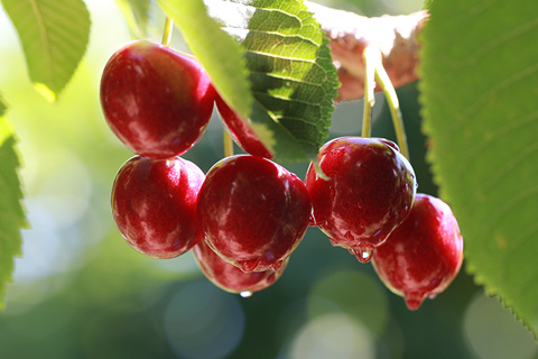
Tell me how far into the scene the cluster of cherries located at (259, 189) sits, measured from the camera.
17.3cm
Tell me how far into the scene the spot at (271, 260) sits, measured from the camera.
17.8cm
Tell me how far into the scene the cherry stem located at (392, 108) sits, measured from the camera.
20.4cm
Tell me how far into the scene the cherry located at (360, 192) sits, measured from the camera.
17.6cm
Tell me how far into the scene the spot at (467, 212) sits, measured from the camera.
12.4cm
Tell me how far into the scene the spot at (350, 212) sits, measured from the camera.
17.5cm
